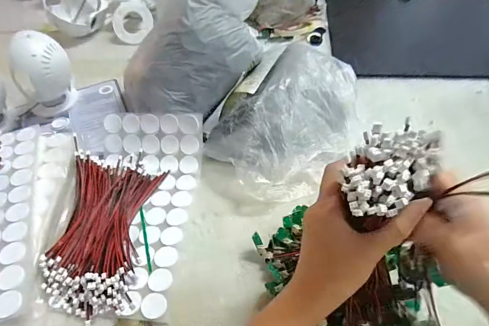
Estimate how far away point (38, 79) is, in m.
0.526
